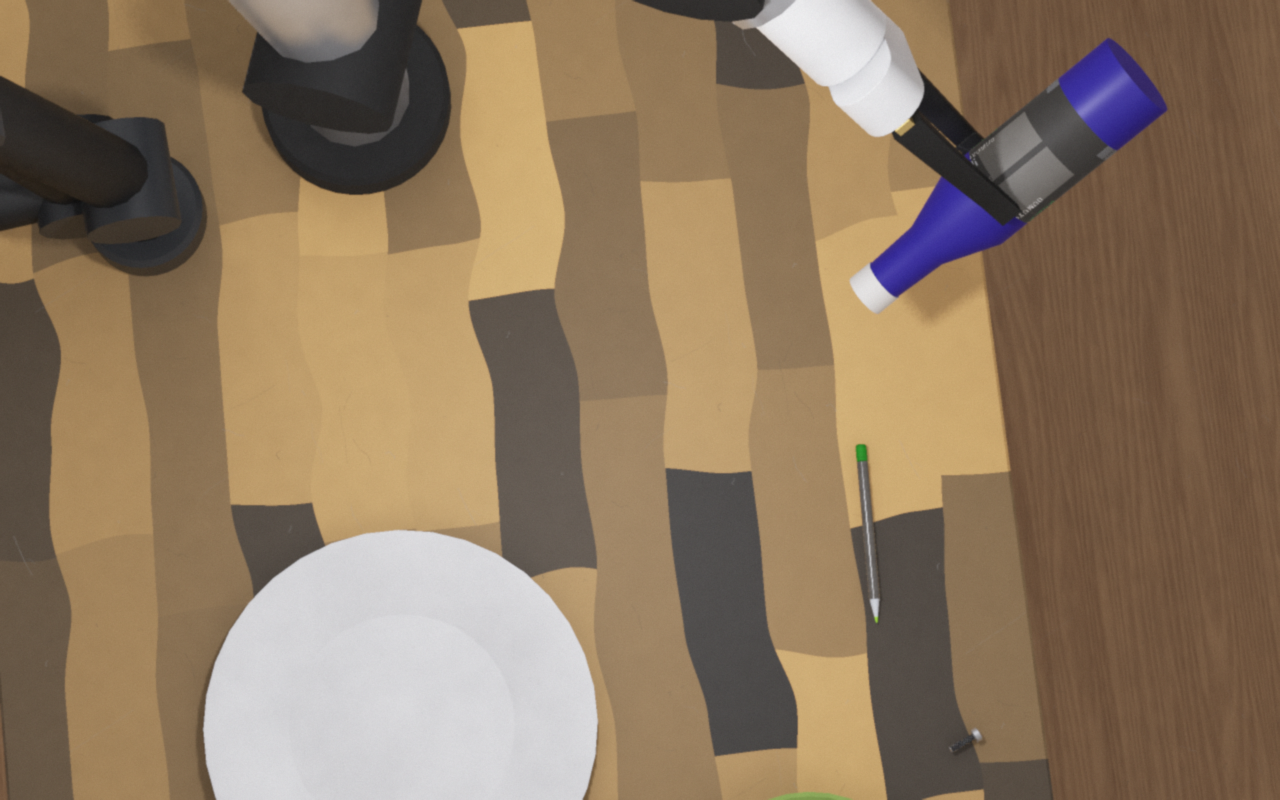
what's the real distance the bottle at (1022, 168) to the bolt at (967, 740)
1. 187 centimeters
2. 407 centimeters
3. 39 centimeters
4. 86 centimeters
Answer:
3
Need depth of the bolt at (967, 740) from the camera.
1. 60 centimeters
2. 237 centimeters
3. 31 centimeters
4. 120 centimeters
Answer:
2
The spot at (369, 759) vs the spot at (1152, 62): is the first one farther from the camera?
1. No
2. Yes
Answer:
1
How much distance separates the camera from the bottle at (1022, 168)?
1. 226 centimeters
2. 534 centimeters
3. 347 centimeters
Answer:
1
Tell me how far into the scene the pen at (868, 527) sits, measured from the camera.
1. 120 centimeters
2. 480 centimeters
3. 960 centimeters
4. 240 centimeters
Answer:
4
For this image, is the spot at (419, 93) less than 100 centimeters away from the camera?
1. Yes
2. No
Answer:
2
